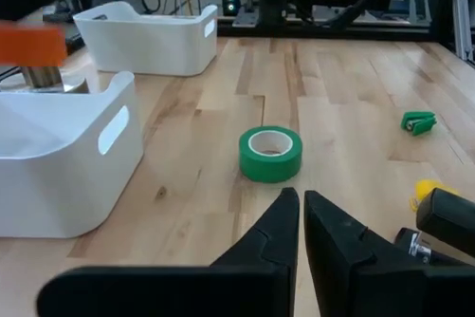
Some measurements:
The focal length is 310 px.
Measure the sideways offset of the green tape roll from the jaws. Answer in m.
Left by 0.015 meters.
Measure the sideways offset of the white bin seen at (44, 198) from the jaws. Answer in m.
Left by 0.160 meters.
What distance separates the white bin seen at (44, 198) from the camera? Answer in m.
Approximately 0.199 meters.
Robot, how far forward along the approach axis is the green tape roll from your fingertips? Answer in m.
Approximately 0.200 meters.
